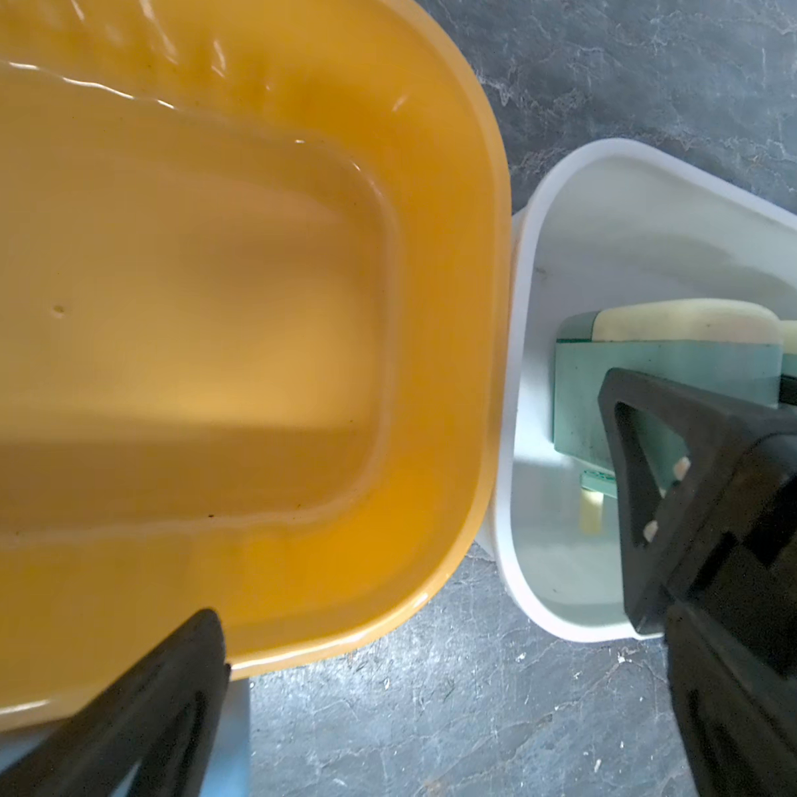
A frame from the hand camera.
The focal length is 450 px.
To set a sponge in the same half of the image as the part of the white bin near (630, 228), should the robot put it in the right or left half?
A. left
B. right
Answer:
B. right
To push the white bin near (630, 228) off the nearer of the photo's left and right edges, which side of it do I poke, right or left?
A. right
B. left
Answer:
B. left
In a selfie-style mirrored version of this photo, is the yellow bin near (152, 222) on the left side?
A. no
B. yes
Answer:
A. no
If you cut the photo in half but wanted to keep the part of the yellow bin near (152, 222), which half would you keep, right or left?
A. left
B. right
Answer:
A. left
